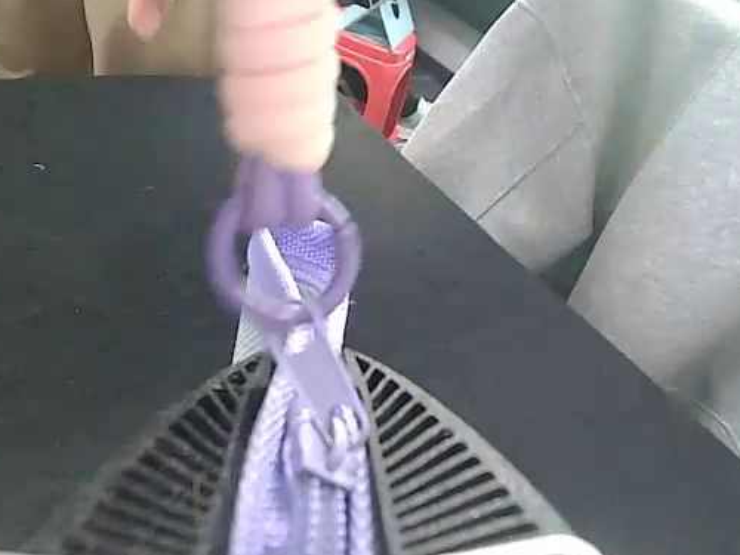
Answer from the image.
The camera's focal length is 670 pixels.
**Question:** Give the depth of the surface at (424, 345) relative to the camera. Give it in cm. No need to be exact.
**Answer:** 48 centimetres

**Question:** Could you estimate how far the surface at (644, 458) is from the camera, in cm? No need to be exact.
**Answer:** 45 centimetres

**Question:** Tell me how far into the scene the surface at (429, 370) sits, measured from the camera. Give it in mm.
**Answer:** 459 millimetres

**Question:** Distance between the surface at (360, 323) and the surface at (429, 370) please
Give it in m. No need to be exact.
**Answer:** 0.06 metres

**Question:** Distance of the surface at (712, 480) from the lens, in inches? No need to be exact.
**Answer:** 18 inches

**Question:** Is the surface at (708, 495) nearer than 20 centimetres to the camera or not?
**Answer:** nope

